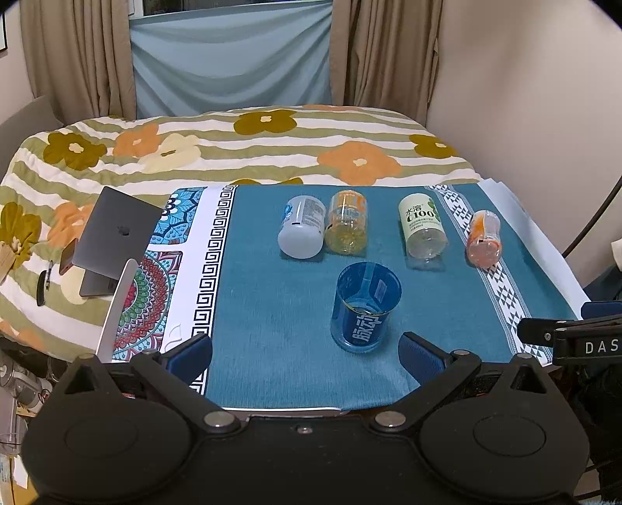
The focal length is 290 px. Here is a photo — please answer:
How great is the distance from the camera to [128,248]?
60.8 cm

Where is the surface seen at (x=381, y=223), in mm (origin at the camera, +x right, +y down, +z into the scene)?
(122, -76, 459)

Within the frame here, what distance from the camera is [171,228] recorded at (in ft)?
1.45

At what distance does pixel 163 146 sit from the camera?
99.0 cm

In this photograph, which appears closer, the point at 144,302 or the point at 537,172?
the point at 144,302

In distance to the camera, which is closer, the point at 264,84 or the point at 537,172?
the point at 537,172

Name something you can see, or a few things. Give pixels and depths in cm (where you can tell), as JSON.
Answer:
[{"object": "blue see-through cup", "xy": [365, 308]}, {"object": "teal tablecloth", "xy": [271, 310], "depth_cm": 35.2}, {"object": "grey laptop", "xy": [113, 241], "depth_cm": 58.3}, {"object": "white board", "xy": [116, 306], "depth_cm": 30.8}, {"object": "flowered bed", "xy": [233, 147], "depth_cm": 97.0}, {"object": "wall", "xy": [544, 97]}]

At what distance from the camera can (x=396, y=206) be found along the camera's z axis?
1.618 feet

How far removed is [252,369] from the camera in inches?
11.85

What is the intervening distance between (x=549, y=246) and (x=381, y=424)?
505 millimetres

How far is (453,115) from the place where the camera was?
1.15 metres

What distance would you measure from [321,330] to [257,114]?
3.672 feet

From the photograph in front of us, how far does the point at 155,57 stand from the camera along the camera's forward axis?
1091 millimetres

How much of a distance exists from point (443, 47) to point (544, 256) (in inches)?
52.38

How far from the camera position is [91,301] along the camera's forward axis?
563 mm

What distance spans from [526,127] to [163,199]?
4.190 feet

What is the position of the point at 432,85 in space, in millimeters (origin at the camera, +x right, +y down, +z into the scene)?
(674, -993, 1218)

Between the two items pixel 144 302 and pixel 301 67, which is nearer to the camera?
pixel 144 302
